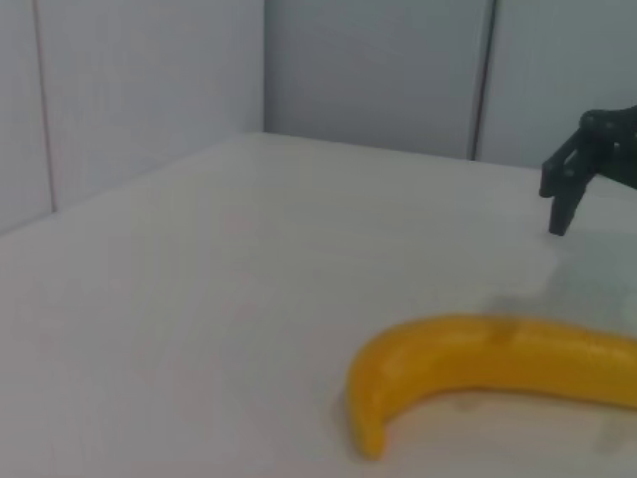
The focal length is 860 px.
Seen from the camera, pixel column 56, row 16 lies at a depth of 25.8 inches.
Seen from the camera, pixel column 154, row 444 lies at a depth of 15.5 inches.
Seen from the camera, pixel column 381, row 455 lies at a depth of 15.4 inches.
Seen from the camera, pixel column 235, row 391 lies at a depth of 17.3 inches.
